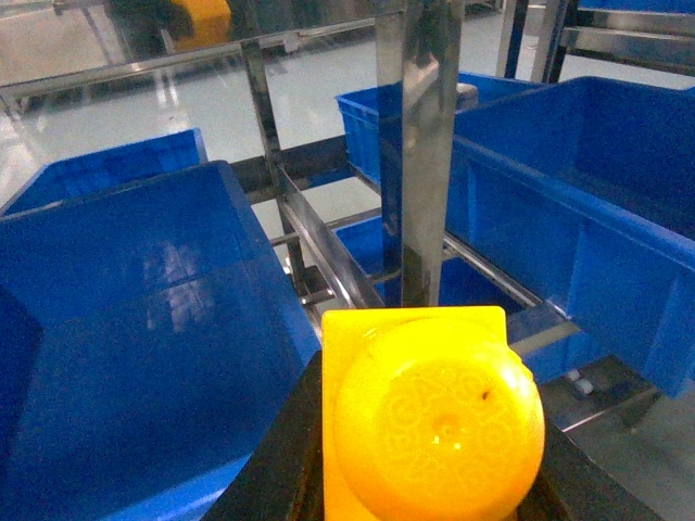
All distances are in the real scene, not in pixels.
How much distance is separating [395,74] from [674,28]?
927 millimetres

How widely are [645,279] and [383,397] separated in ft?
1.38

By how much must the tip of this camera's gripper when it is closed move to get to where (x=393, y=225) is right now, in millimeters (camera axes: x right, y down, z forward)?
(19, -56, 235)

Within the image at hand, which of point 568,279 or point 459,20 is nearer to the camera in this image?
point 459,20

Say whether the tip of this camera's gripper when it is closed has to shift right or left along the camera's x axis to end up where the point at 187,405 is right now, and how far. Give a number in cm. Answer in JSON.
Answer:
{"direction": "left", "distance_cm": 20.3}

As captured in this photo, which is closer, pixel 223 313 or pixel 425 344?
pixel 425 344

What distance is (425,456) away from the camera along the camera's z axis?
2.36 inches

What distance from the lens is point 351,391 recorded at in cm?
6.7

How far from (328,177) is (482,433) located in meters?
1.09

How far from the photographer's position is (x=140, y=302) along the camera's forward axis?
2.117 feet

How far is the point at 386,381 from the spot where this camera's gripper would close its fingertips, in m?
0.04

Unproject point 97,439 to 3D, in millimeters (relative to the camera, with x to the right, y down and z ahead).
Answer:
(-286, 187, 477)

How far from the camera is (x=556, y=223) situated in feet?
1.56

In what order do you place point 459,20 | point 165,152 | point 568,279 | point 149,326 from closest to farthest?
point 459,20 < point 568,279 < point 149,326 < point 165,152

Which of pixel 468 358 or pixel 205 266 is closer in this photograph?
pixel 468 358

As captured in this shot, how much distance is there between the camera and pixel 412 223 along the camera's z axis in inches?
12.55

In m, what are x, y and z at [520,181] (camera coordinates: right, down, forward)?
(0.182, -0.098, 0.491)

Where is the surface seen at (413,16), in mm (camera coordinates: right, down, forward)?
(28, -129, 222)

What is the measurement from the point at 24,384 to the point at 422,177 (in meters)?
0.56

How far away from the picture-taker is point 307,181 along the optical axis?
1107mm

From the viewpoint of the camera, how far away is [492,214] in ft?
1.94

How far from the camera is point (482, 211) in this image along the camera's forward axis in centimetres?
61.3

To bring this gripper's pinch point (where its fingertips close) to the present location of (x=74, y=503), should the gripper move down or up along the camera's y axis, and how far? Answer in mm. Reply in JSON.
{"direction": "down", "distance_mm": 207}

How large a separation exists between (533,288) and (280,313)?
14.58 inches

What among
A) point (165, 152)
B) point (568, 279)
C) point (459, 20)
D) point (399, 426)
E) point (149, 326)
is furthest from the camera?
point (165, 152)

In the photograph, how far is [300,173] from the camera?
1.09m

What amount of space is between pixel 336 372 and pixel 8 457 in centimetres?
57.1
